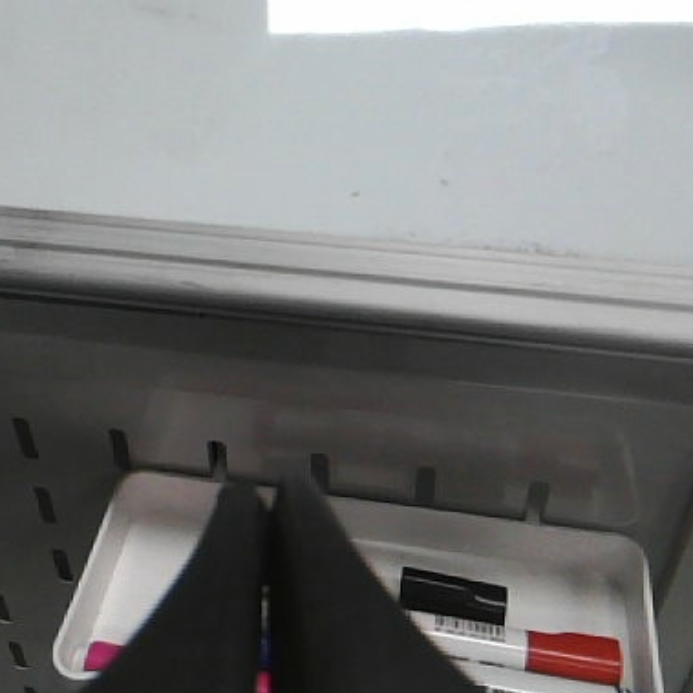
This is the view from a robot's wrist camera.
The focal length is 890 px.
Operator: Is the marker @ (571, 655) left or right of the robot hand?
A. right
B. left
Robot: A
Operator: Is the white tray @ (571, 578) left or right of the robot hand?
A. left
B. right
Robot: B
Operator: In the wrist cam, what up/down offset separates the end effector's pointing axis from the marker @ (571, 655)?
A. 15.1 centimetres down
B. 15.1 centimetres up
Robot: A
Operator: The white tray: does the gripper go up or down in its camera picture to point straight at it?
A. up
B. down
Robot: B
